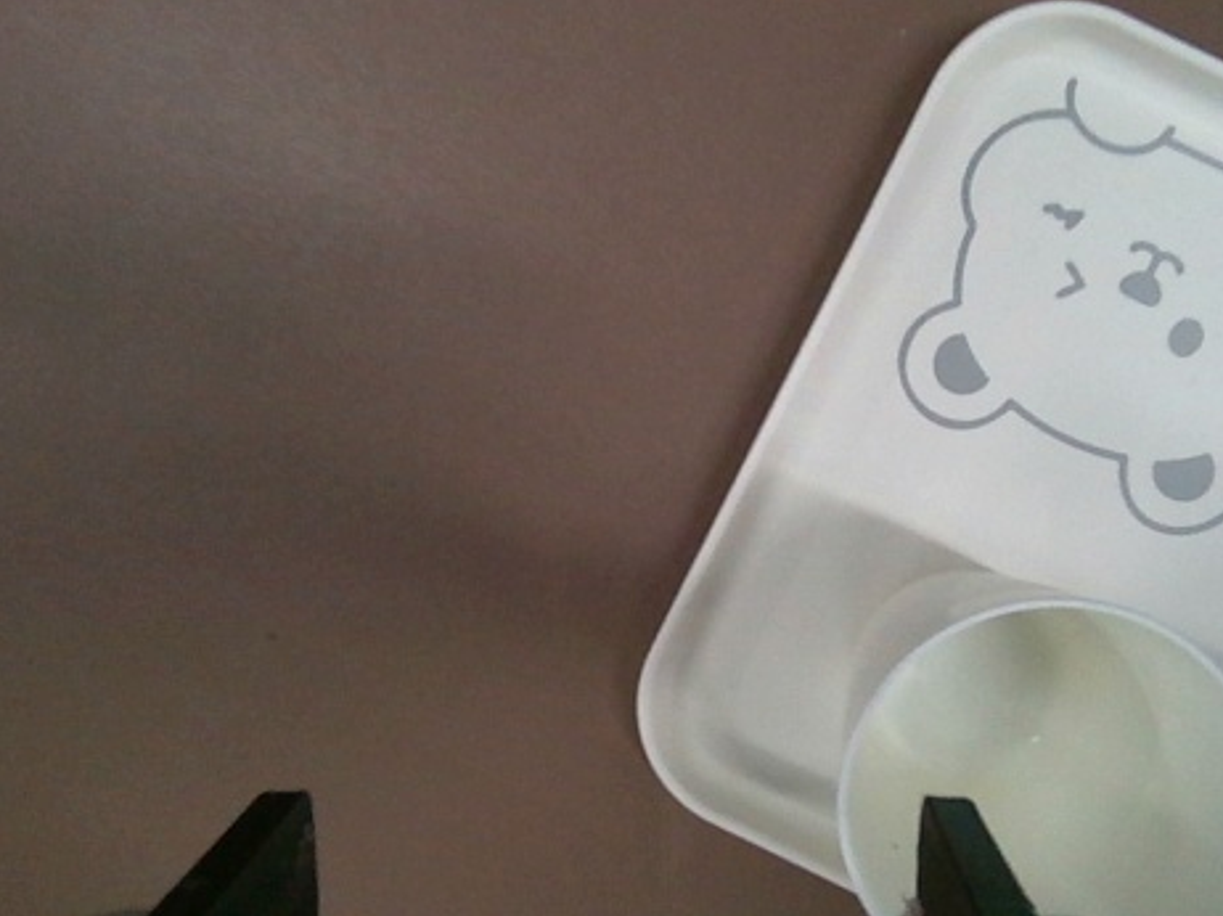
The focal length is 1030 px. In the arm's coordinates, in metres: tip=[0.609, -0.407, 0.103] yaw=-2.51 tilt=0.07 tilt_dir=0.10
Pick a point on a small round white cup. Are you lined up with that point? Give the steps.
Small round white cup: pixel (1097, 716)
Going straight down, the gripper lands at: (665, 688)
Error right in the image: about 0.105 m
Error up in the image: about -0.005 m
Image right, in the arm's axes = (cos(yaw), sin(yaw)) = (cos(-2.51), sin(-2.51)) = (-0.807, -0.590)
Image up, in the arm's axes = (-sin(yaw), cos(yaw)) = (0.590, -0.807)
Move = error right * image right + error up * image up = 0.105 * (-0.807, -0.590) + (-0.005) * (0.590, -0.807) = (-0.088, -0.058) m
Target = tip + move = (0.609, -0.407) + (-0.088, -0.058) = (0.521, -0.465) m
Distance to move = sqrt((-0.088)^2 + (-0.058)^2) = 0.105 m
Lined up (within 0.02 m)? 0.105 >= 0.02, so no
